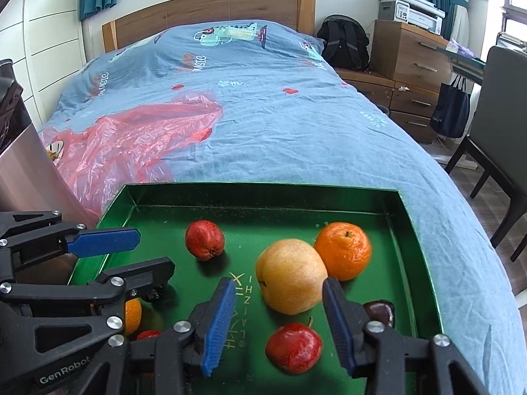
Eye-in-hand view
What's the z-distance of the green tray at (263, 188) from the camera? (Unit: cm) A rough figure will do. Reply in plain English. The green tray at (263, 188) sits about 22 cm away.
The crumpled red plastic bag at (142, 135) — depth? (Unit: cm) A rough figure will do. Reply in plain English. 35 cm, roughly.
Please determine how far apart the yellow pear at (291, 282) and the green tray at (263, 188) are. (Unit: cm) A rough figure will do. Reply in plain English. About 11 cm.
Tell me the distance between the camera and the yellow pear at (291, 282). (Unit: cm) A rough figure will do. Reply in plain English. The depth is 13 cm.
